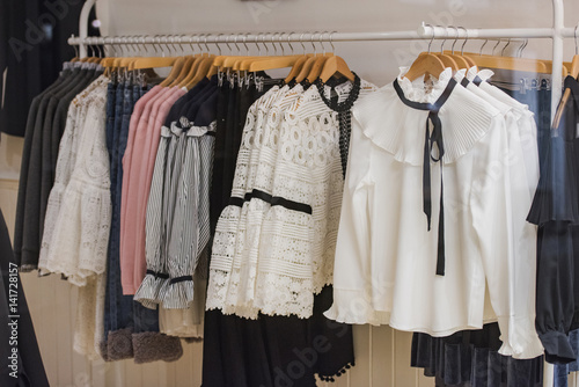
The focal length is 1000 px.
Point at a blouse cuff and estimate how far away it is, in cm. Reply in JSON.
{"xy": [520, 338], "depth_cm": 225.0}
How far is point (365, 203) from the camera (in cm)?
240.3
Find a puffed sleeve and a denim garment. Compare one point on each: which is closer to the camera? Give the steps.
Puffed sleeve: at (504, 240), depth: about 225.7 cm
Denim garment: at (114, 269), depth: about 270.8 cm
Depths: 225.7 < 270.8
Closer to the camera: puffed sleeve
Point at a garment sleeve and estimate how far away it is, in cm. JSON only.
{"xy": [522, 239], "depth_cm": 226.5}
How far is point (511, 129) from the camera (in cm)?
227.1
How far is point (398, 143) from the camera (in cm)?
238.0
